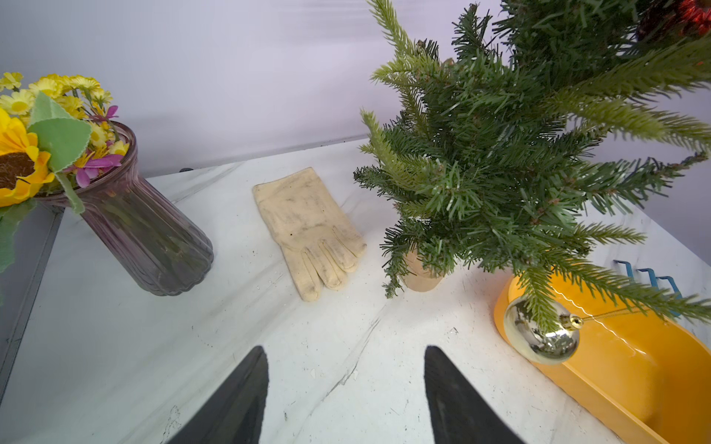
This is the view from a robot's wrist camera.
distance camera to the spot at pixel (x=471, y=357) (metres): 0.354
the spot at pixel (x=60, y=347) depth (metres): 0.323
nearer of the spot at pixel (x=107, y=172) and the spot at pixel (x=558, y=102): spot at pixel (x=558, y=102)
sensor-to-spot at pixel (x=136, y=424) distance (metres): 0.286
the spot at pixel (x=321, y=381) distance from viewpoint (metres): 0.324
